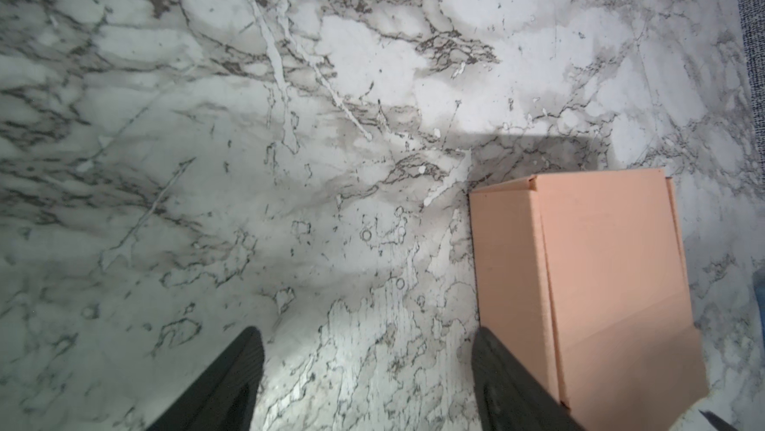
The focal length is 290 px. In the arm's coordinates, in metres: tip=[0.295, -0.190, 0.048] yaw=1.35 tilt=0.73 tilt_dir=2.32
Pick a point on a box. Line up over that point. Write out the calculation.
Box: at (582, 274)
Going straight down, the gripper lands at: (323, 307)
Offset right in the picture ~ 0.111 m
Offset up in the picture ~ 0.012 m
Picture right, in the arm's axes = (cos(yaw), sin(yaw)) = (cos(1.35), sin(1.35)) = (0.219, 0.976)
Picture up, in the arm's axes = (-sin(yaw), cos(yaw)) = (-0.976, 0.219)
Move = offset right * picture right + offset up * picture up = 0.111 * (0.219, 0.976) + 0.012 * (-0.976, 0.219) = (0.013, 0.111) m
Goal = tip + move = (0.295, -0.190) + (0.013, 0.111) = (0.308, -0.079) m
Length of the move = sqrt(0.013**2 + 0.111**2) = 0.112 m
Already lined up (within 0.02 m)? 0.112 >= 0.02, so no
